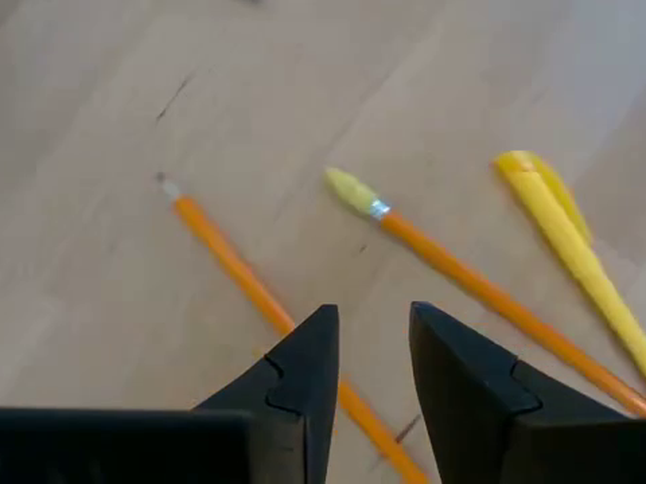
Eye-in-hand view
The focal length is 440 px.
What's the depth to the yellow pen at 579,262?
It's roughly 19.4 centimeters from the lens.

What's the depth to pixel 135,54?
It's roughly 18.6 centimeters from the lens.

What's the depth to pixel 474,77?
It's roughly 20.0 centimeters from the lens.

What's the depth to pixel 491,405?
It's roughly 6.0 centimeters from the lens.

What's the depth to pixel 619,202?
It's roughly 20.3 centimeters from the lens.

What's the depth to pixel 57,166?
It's roughly 18.0 centimeters from the lens.

